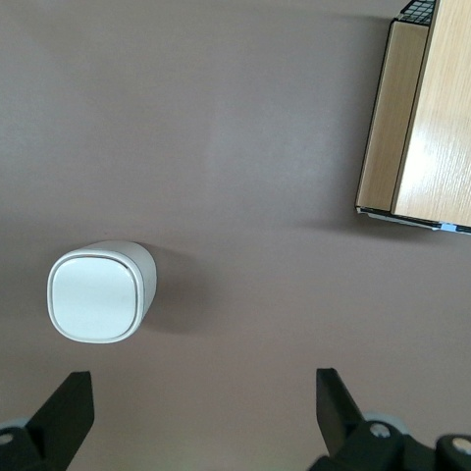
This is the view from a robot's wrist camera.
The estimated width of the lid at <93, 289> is 12 centimetres.
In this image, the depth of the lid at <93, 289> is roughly 51 centimetres.
